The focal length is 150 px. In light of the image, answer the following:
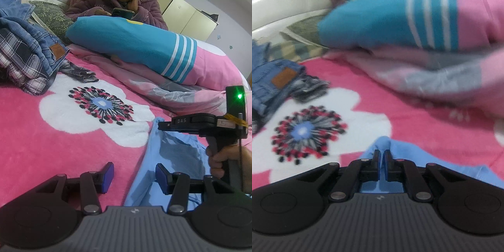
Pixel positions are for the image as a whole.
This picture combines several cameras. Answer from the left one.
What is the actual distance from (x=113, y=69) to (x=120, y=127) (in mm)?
270

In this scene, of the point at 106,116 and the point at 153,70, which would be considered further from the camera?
the point at 153,70

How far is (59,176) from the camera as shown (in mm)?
93

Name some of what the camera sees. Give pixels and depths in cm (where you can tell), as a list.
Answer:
- light blue garment (174,152): 24.2 cm
- phone (122,12): 39.7 cm
- plaid shirt (10,57)
- pink flowered blanket (26,139): 12.1 cm

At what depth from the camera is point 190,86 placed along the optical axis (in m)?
0.427

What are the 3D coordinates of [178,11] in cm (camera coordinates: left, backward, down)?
(-66.7, -140.4, -155.8)

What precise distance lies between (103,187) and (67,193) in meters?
0.027

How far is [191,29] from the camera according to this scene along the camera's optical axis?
1.492m

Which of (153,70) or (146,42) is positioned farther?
(153,70)

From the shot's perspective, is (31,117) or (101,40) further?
(101,40)

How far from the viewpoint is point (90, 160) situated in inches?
5.77

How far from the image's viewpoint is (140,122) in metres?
0.285

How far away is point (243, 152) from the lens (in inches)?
6.25

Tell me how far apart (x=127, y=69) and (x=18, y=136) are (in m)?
0.390

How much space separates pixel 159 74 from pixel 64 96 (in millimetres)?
306

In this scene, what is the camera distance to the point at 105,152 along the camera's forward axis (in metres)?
0.170

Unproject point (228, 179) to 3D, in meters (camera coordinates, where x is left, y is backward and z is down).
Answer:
(-0.157, -0.170, 0.081)

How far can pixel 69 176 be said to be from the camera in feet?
0.382
